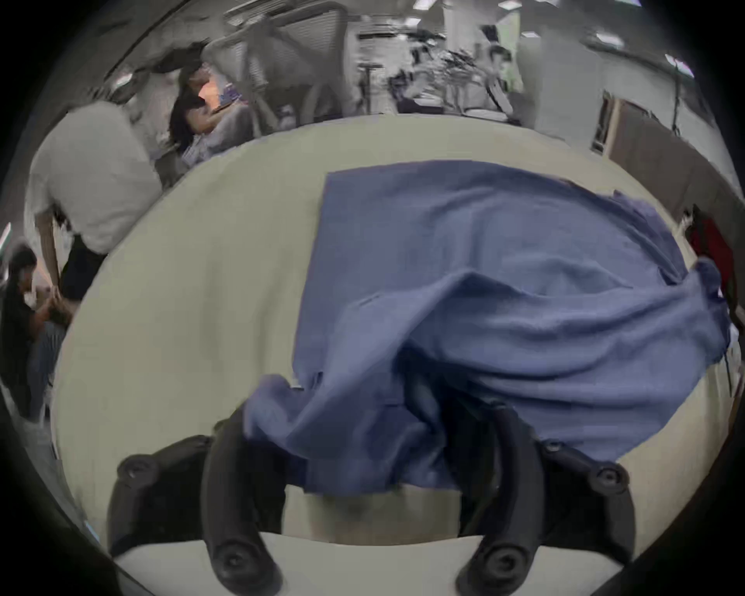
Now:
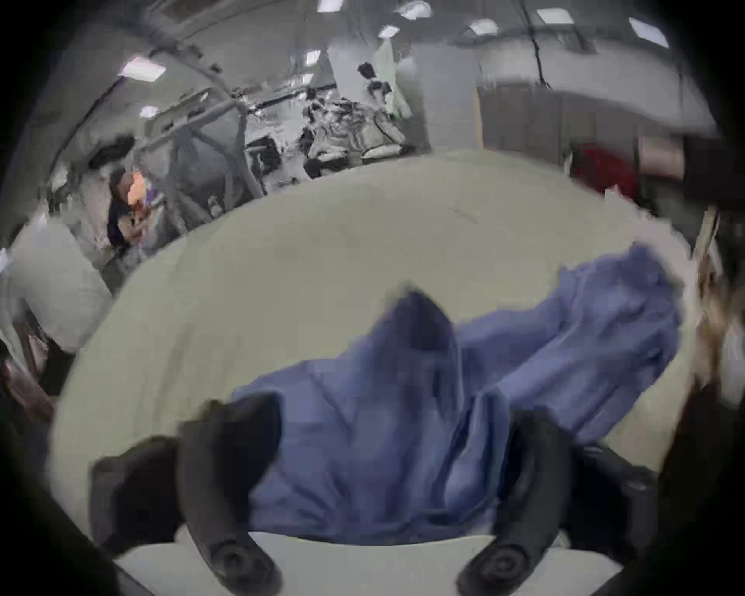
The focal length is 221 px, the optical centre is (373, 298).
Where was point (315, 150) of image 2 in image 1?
[411, 92]
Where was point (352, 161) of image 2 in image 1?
[449, 114]
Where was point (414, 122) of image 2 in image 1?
[525, 99]
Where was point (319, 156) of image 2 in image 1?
[415, 99]
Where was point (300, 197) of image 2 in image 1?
[440, 131]
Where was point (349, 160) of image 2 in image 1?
[447, 112]
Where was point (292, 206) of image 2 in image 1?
[436, 137]
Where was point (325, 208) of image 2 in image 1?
[489, 156]
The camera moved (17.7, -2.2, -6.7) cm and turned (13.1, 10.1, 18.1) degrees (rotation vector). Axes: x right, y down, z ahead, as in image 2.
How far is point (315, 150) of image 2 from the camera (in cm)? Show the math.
In image 1: (411, 92)
Lens distortion: too large to triangulate
Depth by eye ~ 288.9 cm
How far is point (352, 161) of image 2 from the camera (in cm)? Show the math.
In image 1: (449, 114)
Lens distortion: too large to triangulate
Depth by eye ~ 314.0 cm
